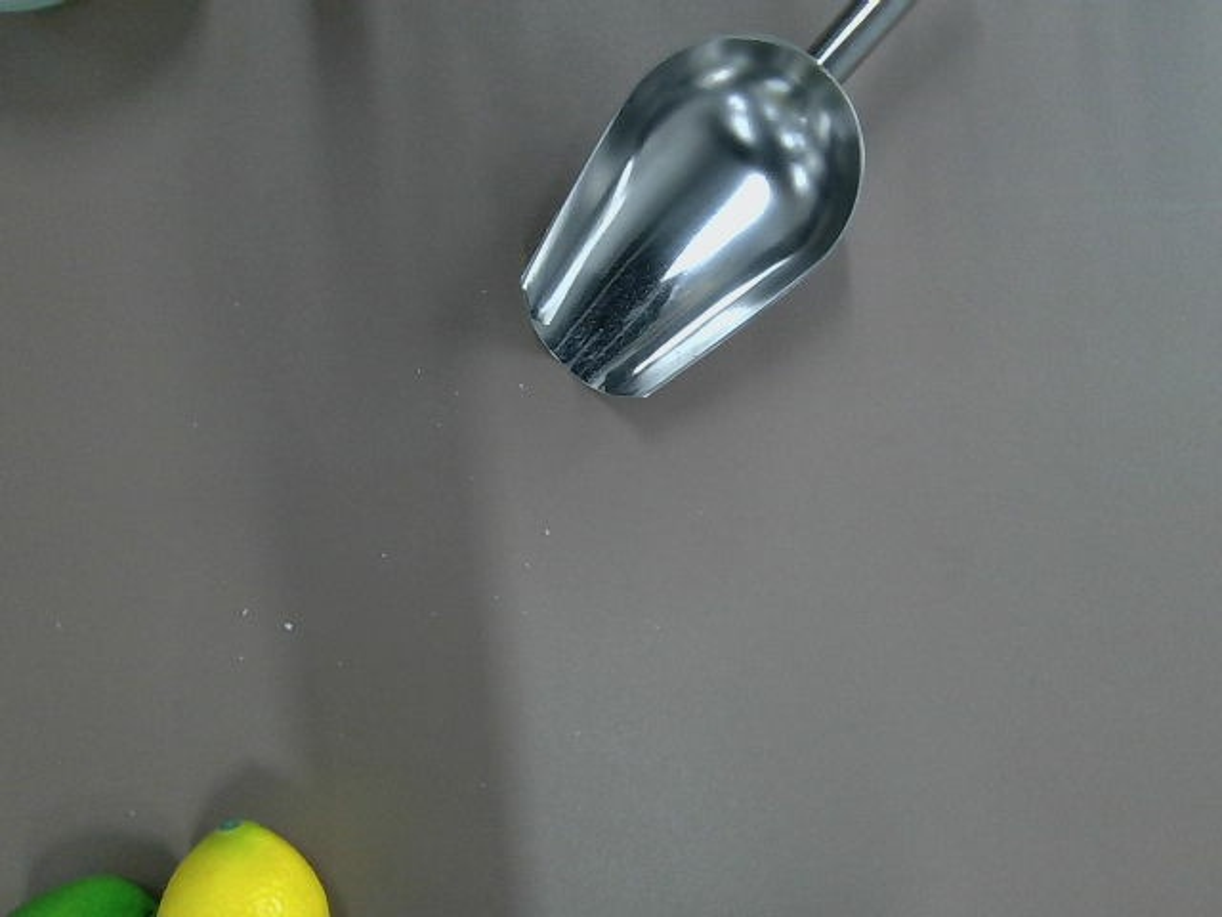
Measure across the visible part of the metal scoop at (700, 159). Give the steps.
Physical size ≈ 9.6 cm
Endpoints: (623, 108), (832, 247)
Apparent size = √((832 - 623)² + (247 - 108)²) = 251 px
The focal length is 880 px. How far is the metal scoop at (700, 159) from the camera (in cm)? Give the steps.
Depth = focal length · physical size / apparent size = 880 · 9.6 / 251 = 33.7 cm
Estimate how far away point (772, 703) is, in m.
0.375
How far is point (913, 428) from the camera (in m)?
0.371
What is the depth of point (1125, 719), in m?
0.372
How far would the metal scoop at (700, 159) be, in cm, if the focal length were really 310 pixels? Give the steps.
Depth = focal length · physical size / apparent size = 310 · 9.6 / 251 = 11.9 cm
